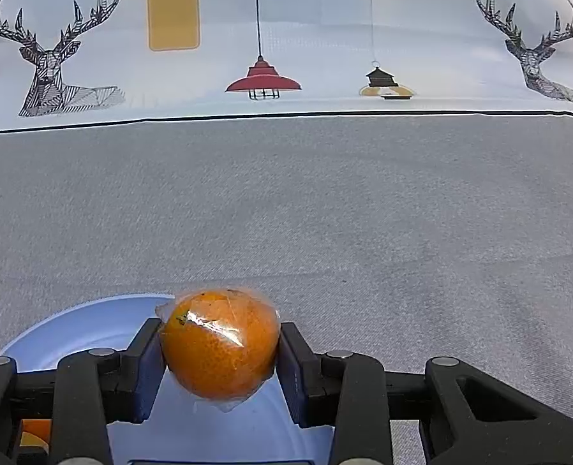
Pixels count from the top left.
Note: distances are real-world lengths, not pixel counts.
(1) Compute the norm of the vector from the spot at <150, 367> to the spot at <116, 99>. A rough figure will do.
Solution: About 441 millimetres
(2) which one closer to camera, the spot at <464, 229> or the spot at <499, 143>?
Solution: The spot at <464, 229>
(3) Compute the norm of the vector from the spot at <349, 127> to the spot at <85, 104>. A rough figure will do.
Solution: About 283 millimetres
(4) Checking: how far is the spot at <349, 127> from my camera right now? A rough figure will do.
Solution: About 455 millimetres
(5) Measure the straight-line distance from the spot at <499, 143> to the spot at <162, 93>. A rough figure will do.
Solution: About 363 millimetres
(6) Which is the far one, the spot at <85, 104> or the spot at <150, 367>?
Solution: The spot at <85, 104>
